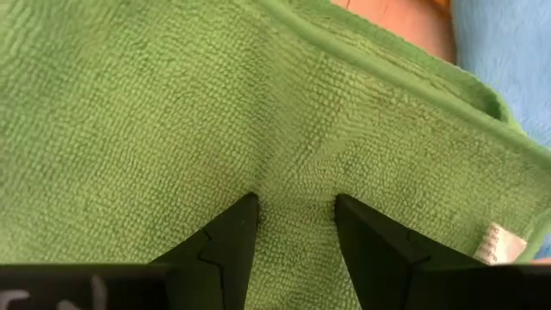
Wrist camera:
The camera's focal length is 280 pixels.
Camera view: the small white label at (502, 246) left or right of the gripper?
right

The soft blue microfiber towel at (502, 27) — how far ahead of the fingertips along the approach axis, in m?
roughly 0.019 meters

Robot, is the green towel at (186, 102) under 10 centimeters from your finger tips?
yes

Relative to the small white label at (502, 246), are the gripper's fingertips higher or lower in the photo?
higher

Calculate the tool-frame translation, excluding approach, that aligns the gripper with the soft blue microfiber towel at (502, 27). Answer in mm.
74 millimeters right; 64 millimeters up

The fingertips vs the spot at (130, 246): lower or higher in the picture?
higher

